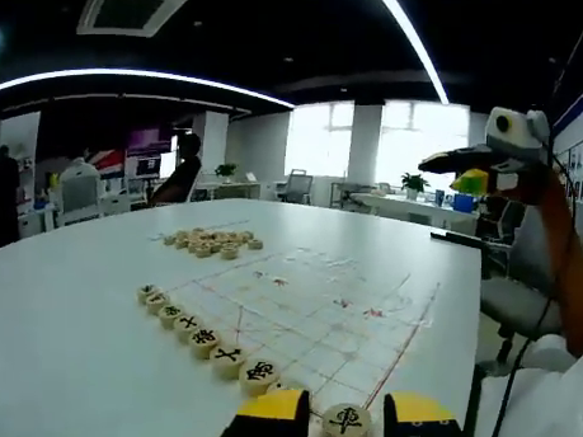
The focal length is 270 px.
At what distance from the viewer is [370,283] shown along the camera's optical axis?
322 millimetres

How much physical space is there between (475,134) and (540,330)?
4.371 meters

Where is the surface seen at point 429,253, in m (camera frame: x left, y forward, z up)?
(-0.277, 0.489, -0.064)

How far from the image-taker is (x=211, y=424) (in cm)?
11.1

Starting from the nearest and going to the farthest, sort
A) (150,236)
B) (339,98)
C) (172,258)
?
(172,258), (150,236), (339,98)

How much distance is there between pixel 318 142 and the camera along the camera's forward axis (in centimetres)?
569.0

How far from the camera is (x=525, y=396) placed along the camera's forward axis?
0.460 ft

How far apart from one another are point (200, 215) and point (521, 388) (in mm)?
874

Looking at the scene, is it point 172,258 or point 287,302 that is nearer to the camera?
point 287,302

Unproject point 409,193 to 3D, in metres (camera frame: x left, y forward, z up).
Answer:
(-1.435, 3.106, 0.346)

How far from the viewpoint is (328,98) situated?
5.448 m

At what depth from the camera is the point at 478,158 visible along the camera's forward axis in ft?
0.995

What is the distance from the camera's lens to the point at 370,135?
497.4 cm

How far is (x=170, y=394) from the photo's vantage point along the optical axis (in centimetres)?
13.1

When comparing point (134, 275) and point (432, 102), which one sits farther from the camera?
point (432, 102)

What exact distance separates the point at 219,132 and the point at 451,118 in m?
5.189

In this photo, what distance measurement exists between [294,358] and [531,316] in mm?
962

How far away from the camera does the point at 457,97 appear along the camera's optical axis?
148.72 inches

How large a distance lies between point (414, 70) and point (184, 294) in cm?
453.9

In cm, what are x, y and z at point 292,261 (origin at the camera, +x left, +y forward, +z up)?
(-0.2, 40.3, -6.4)

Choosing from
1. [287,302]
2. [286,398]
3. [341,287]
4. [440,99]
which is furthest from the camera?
[440,99]

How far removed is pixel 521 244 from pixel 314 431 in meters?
1.370
